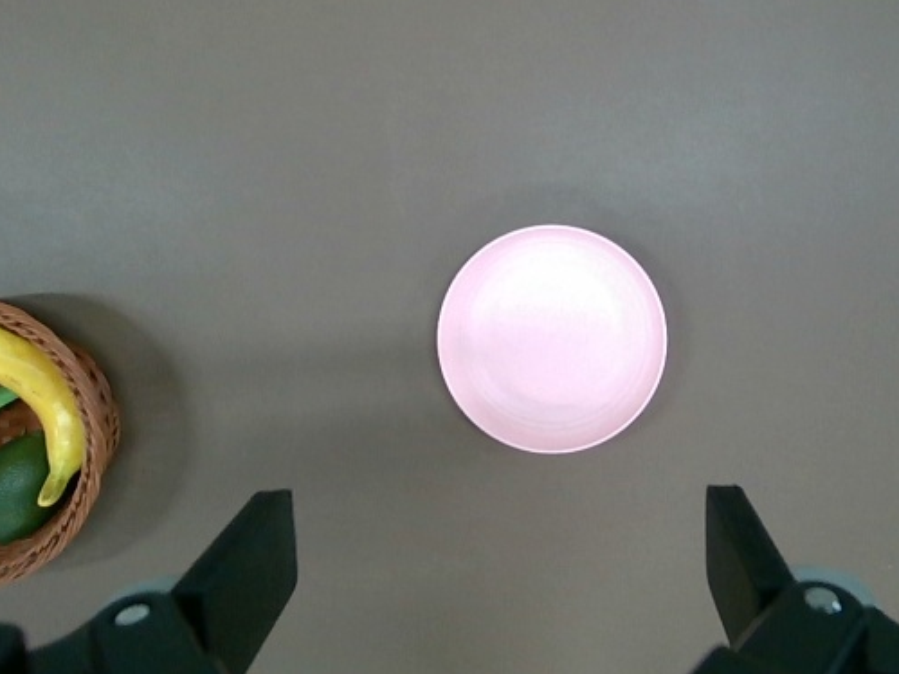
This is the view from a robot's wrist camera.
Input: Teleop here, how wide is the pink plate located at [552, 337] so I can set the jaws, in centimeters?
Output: 19.8 centimeters
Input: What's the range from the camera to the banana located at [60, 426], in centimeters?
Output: About 57.0 centimeters from the camera.
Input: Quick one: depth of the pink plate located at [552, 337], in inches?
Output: 24.1 inches, roughly.
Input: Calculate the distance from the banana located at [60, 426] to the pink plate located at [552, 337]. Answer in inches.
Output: That's roughly 16.3 inches.
